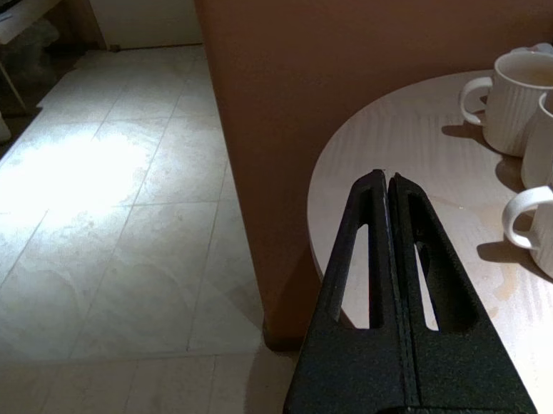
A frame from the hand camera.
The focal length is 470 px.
Which is at less depth: pixel <53, 183> or pixel <148, 29>? Answer in a sentence.
Pretty sure it's pixel <53, 183>.

Find the distance between pixel <267, 245> and the camera. Answer in a sentence.
Pixel <267, 245> sits about 0.92 metres away.

From where the camera is, is pixel <195, 248> the more distant one compared to pixel <524, 203>? True or false?
True.

Depth to pixel <68, 53>, please. Tell me briefly.
Depth: 2.39 metres.

